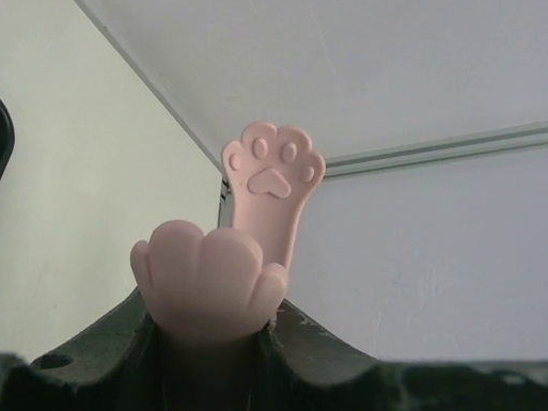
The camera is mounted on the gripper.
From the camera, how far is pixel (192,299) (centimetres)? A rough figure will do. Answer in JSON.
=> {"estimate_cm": 10}
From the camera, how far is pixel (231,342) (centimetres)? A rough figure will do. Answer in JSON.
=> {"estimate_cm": 10}
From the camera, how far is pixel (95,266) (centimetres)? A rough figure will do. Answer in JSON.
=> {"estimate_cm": 48}
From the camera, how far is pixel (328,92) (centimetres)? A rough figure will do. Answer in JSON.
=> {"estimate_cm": 69}
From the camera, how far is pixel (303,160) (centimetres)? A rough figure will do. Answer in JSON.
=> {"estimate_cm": 14}
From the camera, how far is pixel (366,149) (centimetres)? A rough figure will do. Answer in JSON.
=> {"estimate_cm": 82}
